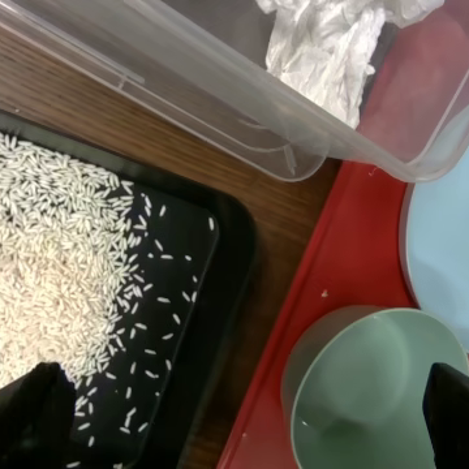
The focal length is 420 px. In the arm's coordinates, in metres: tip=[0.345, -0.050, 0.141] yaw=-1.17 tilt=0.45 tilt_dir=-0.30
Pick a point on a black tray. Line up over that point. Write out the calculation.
Black tray: pixel (220, 248)
Spot straight below the gripper: (168, 264)
Offset right in the image ≈ 0.030 m
Offset up in the image ≈ 0.008 m
Image right, in the arm's axes = (cos(yaw), sin(yaw)) = (cos(-1.17), sin(-1.17)) = (0.390, -0.921)
Image up, in the arm's axes = (-sin(yaw), cos(yaw)) = (0.921, 0.390)
Move = offset right * image right + offset up * image up = 0.030 * (0.390, -0.921) + 0.008 * (0.921, 0.390) = (0.019, -0.025) m
Goal = tip + move = (0.345, -0.050) + (0.019, -0.025) = (0.364, -0.075) m
Distance to move = sqrt(0.019^2 + (-0.025)^2) = 0.031 m
Already lined up (within 0.02 m)? 0.031 >= 0.02, so no
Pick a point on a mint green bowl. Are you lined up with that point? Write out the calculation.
Mint green bowl: pixel (366, 353)
Spot straight below the gripper: (168, 264)
Offset right in the image ≈ 0.130 m
Offset up in the image ≈ -0.067 m
Image right, in the arm's axes = (cos(yaw), sin(yaw)) = (cos(-1.17), sin(-1.17)) = (0.390, -0.921)
Image up, in the arm's axes = (-sin(yaw), cos(yaw)) = (0.921, 0.390)
Move = offset right * image right + offset up * image up = 0.130 * (0.390, -0.921) + (-0.067) * (0.921, 0.390) = (-0.011, -0.146) m
Goal = tip + move = (0.345, -0.050) + (-0.011, -0.146) = (0.334, -0.196) m
Distance to move = sqrt((-0.011)^2 + (-0.146)^2) = 0.146 m
Lined up (within 0.02 m)? 0.146 >= 0.02, so no
